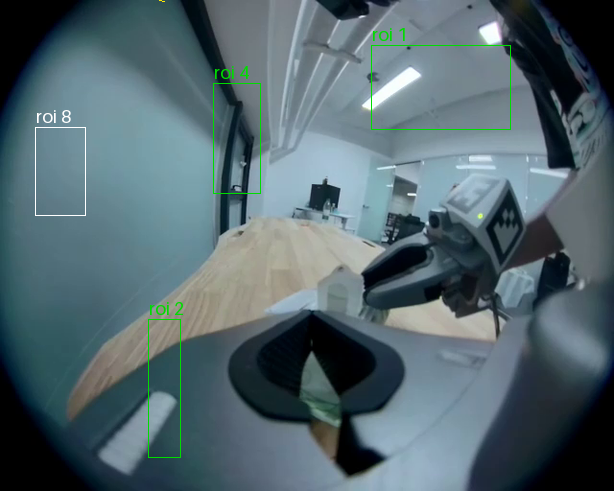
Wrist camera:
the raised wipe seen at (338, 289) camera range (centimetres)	13.4
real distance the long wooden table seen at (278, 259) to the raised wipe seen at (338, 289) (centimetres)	32.1
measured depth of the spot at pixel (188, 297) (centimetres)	20.4
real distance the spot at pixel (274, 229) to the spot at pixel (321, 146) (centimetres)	328.3
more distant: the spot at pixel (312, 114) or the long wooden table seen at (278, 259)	spot at pixel (312, 114)
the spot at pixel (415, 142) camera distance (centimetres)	274.6
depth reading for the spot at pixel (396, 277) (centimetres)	13.8
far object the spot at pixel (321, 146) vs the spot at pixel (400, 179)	spot at pixel (400, 179)
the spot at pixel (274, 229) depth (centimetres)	80.9
